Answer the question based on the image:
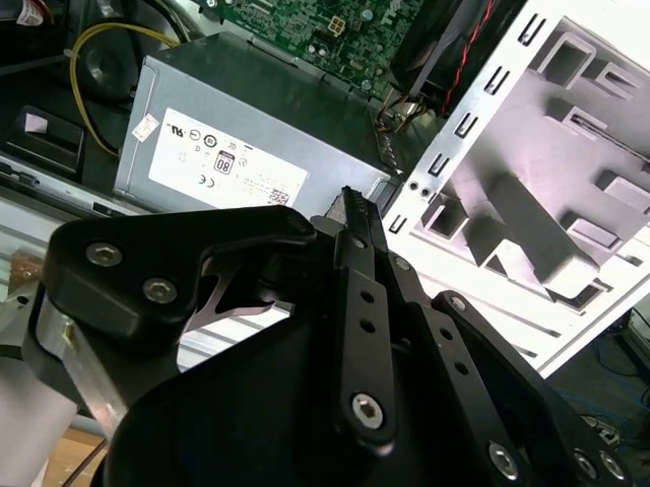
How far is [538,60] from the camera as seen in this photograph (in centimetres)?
28.9

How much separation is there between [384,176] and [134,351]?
0.164 metres

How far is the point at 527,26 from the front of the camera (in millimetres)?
160

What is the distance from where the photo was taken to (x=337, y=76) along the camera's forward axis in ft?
1.054

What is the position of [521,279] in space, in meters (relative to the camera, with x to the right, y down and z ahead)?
(0.215, 0.043, 0.435)

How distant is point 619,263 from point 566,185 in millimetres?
128

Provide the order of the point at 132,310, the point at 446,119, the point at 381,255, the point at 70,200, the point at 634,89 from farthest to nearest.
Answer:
the point at 634,89, the point at 70,200, the point at 446,119, the point at 381,255, the point at 132,310

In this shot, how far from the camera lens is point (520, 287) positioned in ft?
1.461

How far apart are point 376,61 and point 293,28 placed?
0.224 ft

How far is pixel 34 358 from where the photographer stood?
0.279 feet

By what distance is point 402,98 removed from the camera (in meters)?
0.278

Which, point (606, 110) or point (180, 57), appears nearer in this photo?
point (180, 57)

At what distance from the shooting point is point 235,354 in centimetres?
7.6

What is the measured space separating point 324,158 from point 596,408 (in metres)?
2.147

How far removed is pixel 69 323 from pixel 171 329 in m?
0.020

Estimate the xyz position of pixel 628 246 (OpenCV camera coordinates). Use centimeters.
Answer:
(31.5, 0.6, 41.1)

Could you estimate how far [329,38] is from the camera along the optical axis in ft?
0.996

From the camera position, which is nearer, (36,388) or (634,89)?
(634,89)

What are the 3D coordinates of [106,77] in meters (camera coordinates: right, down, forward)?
(-0.183, -0.137, 0.335)

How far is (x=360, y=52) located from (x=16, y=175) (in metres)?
0.242

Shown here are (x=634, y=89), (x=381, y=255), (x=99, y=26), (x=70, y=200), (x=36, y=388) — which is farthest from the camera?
(x=36, y=388)

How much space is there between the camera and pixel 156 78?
19.1 centimetres
